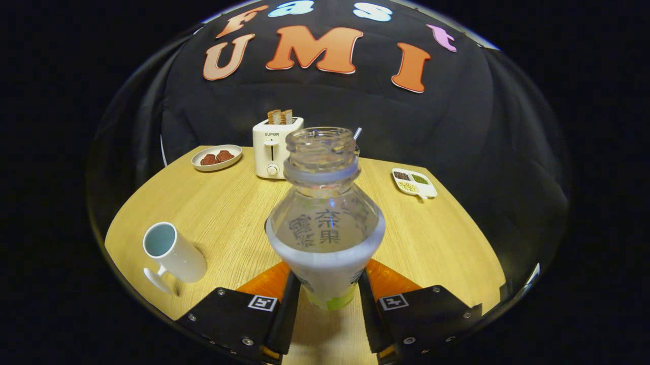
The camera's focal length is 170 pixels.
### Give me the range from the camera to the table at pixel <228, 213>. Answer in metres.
about 0.285 m

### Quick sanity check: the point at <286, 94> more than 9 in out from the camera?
yes

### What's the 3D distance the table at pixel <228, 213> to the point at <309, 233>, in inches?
about 11.3 in

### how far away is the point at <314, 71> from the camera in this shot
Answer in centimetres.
about 44.7 cm

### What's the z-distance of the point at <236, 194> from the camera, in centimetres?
about 34.3 cm

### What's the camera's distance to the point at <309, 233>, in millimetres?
about 73 mm

